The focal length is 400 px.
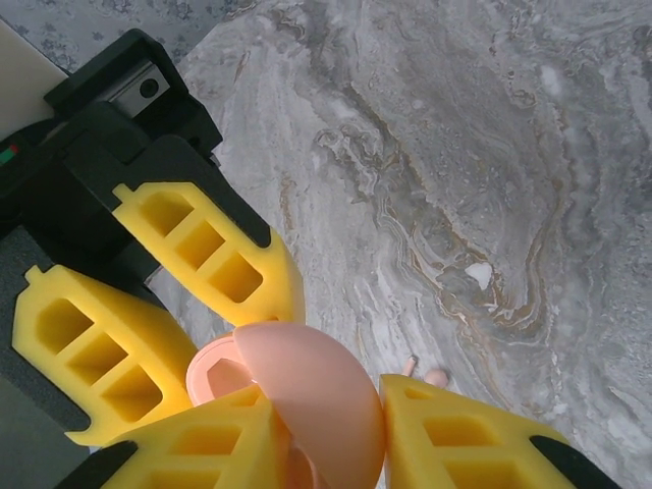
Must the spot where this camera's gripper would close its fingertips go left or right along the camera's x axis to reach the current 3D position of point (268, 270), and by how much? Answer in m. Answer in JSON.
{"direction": "left", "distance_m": 0.018}

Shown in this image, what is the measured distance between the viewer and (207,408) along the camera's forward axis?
0.076m

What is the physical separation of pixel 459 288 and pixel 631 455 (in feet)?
0.471

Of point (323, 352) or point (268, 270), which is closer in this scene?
point (323, 352)

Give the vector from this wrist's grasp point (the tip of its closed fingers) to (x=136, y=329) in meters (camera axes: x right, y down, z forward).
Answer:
(-0.055, -0.011, 0.018)

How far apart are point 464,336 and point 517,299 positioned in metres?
0.048

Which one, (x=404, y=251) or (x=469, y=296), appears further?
(x=404, y=251)

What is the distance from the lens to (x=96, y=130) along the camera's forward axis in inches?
4.50

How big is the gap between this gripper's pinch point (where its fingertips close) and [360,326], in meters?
0.250

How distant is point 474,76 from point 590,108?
103 millimetres

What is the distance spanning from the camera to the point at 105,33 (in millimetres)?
568

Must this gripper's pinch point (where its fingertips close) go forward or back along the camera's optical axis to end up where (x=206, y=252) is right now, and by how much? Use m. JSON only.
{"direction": "forward", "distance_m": 0.021}

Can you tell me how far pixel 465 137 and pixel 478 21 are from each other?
130 mm

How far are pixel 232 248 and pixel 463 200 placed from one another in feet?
0.883

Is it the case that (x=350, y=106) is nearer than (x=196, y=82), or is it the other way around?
(x=350, y=106)

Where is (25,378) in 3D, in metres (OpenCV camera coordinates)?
(-0.083, 0.037, 0.108)

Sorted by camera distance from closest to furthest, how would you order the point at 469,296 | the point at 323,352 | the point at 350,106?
the point at 323,352, the point at 469,296, the point at 350,106

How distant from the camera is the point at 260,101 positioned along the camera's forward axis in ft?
1.598

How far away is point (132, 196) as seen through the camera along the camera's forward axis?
111mm

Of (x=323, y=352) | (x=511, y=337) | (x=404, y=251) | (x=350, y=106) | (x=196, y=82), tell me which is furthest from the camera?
(x=196, y=82)

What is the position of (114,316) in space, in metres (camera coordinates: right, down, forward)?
(-0.059, 0.020, 0.109)

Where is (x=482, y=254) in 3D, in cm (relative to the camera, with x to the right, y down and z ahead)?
(12.3, 0.8, 31.6)

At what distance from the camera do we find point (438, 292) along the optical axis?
0.321 meters

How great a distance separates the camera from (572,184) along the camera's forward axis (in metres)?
0.303

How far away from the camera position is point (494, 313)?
0.298 metres

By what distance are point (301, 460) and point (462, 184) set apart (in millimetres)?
303

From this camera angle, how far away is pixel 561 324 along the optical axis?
277mm
